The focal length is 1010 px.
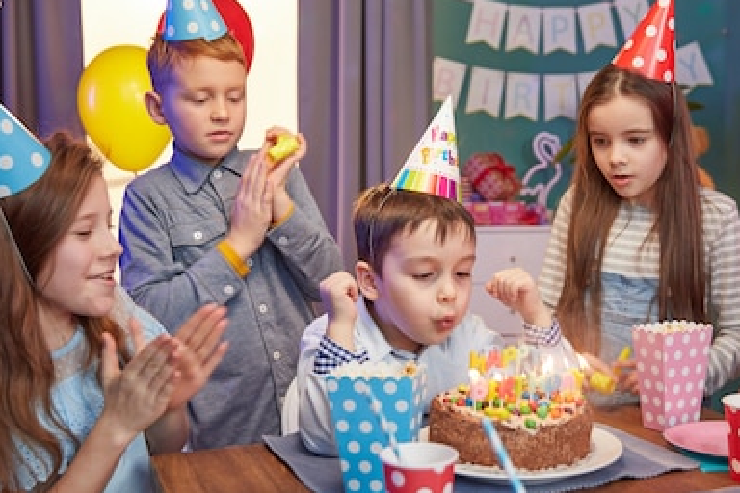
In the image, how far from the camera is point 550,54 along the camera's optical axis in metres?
4.71

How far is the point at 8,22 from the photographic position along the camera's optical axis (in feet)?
13.0

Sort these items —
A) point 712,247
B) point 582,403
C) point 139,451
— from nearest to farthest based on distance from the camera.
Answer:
point 582,403 < point 139,451 < point 712,247

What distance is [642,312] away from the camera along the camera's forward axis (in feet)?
6.97

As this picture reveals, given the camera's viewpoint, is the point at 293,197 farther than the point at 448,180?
Yes

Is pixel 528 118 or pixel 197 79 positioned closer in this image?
pixel 197 79

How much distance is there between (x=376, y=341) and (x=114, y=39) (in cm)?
302

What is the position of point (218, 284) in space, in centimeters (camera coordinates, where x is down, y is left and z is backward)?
(8, 32, -213)

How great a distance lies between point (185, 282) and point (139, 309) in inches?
7.9

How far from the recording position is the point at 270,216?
7.23 ft

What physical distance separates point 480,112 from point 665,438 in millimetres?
3270

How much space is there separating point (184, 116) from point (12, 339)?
746 mm

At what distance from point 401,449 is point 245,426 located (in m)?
1.18

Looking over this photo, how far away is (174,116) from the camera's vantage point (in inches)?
86.1

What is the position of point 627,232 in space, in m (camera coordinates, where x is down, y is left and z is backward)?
(-0.03, -0.56, -2.18)

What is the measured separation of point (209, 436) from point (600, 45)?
3.17 meters

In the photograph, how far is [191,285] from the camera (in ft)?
6.96

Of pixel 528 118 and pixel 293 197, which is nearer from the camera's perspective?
pixel 293 197

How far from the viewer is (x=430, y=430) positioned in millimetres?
1500

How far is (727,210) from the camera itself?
6.92 feet

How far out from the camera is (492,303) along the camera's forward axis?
13.3 feet

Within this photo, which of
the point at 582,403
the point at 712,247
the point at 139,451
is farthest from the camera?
the point at 712,247

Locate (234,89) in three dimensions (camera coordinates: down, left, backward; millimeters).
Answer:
(-340, 293, -2182)
